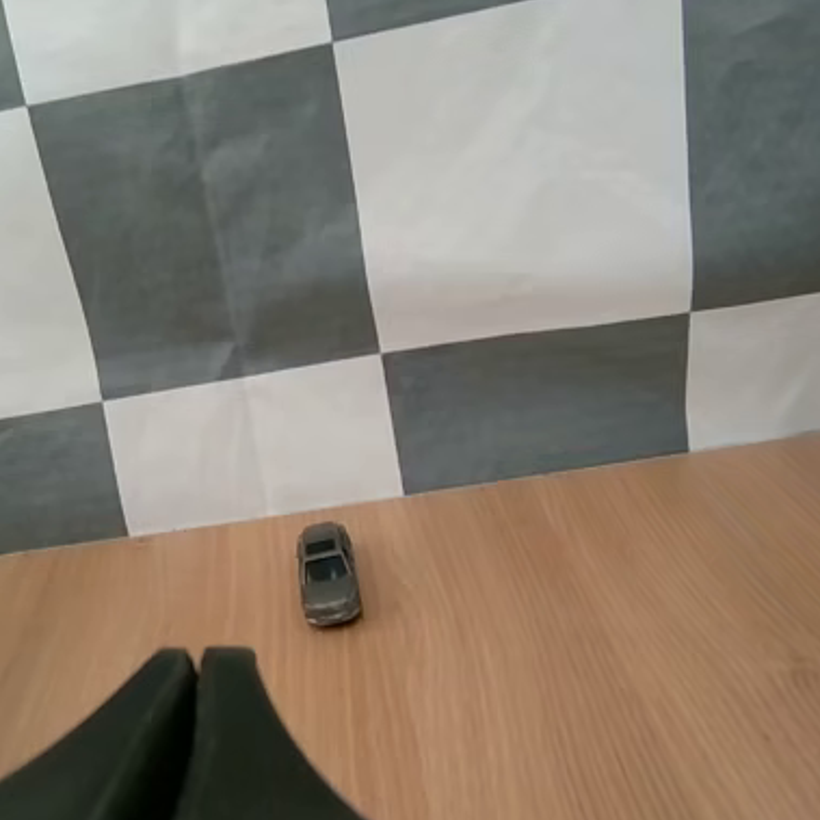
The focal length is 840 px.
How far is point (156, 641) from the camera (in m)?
0.38
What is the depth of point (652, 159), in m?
0.40
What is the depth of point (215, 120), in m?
0.41
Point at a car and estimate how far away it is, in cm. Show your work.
Pixel: (329, 596)
Edges: (300, 578), (355, 570)
Span in the image = √((355 - 300)² + (578 - 570)²) = 56 px
Physical span ≈ 2.5 cm
Distance = focal length × physical span / span in the image = 840 × 2.5 / 56 = 37.5 cm
